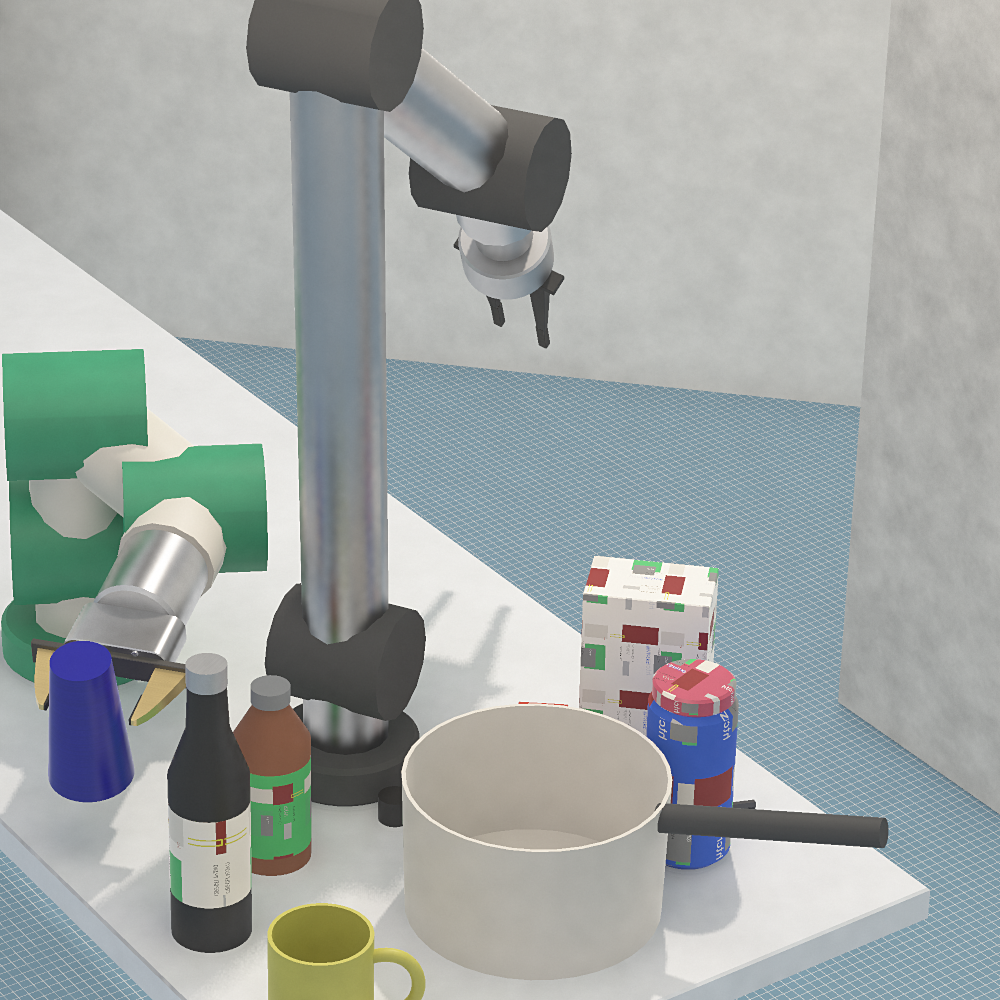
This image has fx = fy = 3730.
(1) Distance from the bottle at [277, 778] to the cap at [390, 806] (feet)? Number only.
Solution: 0.4
(2) Estimate depth: the pot at [557, 804]. Answer in feet. Number only.
Solution: 9.4
(3) Ranking the spot at [39, 95] and the bottle at [277, 778] by distance from the camera, which comes out farther?
Solution: spot at [39, 95]
(4) The cap at [390, 806] — depth (feet)? Number only.
Solution: 9.5
